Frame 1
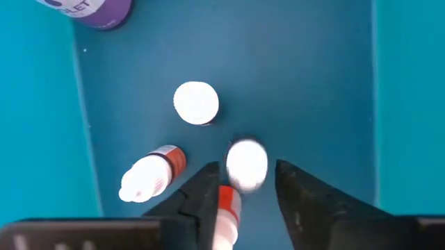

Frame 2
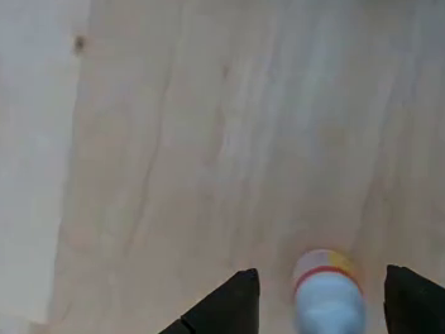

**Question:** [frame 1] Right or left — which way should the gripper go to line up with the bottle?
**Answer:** left

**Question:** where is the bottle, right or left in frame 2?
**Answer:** right

